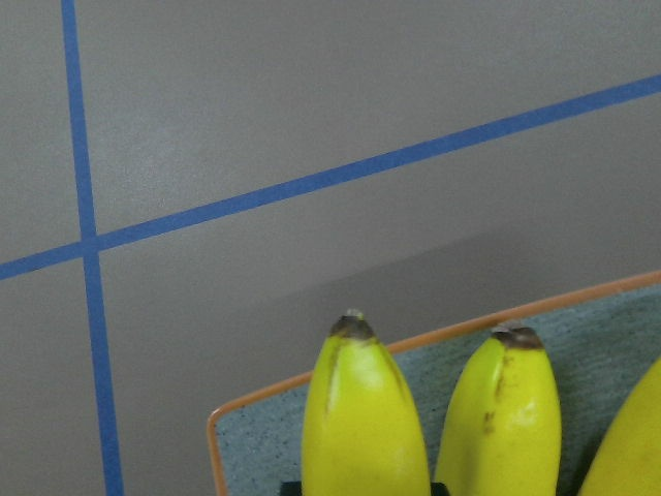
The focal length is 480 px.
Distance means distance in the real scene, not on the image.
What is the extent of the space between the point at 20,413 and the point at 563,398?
28.6 centimetres

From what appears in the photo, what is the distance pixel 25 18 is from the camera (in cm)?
35.1

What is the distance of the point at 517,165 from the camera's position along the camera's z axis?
0.26 metres

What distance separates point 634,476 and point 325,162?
206 millimetres

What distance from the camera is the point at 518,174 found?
10.36 inches

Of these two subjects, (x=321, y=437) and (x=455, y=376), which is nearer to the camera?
(x=321, y=437)

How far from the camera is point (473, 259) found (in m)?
0.26

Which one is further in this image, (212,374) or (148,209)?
(148,209)

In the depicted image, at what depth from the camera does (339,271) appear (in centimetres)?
26.6

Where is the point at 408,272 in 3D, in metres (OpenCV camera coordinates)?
(0.042, 0.012, 0.259)

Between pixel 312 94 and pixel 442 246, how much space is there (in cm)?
12.3

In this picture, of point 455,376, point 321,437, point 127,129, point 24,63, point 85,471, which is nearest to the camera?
point 321,437

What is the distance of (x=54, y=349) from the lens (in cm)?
28.1

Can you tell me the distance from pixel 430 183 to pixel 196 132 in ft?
0.49

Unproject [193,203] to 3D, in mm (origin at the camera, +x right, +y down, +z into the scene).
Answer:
(-83, -28, 290)

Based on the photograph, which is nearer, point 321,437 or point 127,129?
point 321,437

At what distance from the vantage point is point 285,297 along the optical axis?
0.27 m

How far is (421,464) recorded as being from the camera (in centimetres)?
14.7

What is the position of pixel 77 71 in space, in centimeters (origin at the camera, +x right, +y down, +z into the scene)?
(-17.4, -12.3, 33.0)

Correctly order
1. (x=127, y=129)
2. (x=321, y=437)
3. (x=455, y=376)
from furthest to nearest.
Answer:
(x=127, y=129) → (x=455, y=376) → (x=321, y=437)

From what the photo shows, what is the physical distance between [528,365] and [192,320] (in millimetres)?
181

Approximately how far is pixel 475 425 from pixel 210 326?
15.9cm

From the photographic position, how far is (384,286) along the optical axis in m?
0.26
